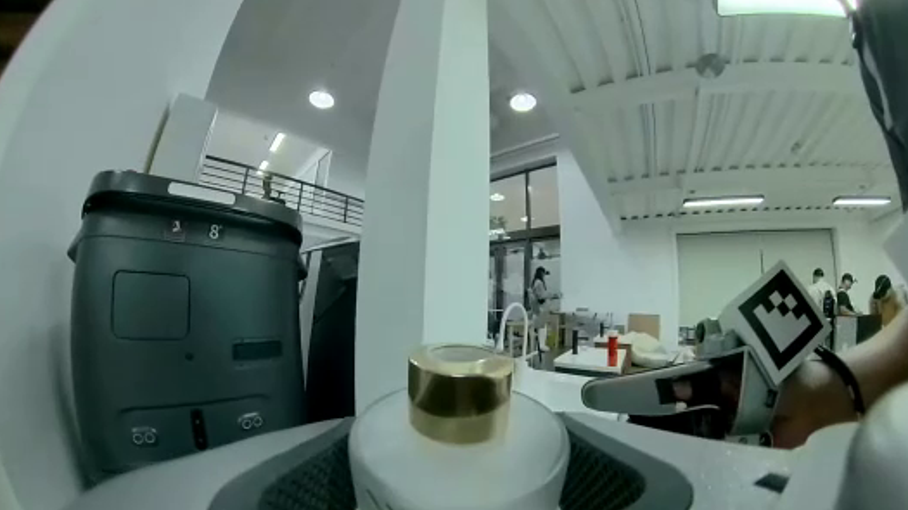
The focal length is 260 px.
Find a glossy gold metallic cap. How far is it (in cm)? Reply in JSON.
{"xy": [459, 388], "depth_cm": 7.8}
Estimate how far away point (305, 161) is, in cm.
512.8
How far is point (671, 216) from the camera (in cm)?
444.9
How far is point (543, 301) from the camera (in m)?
5.957
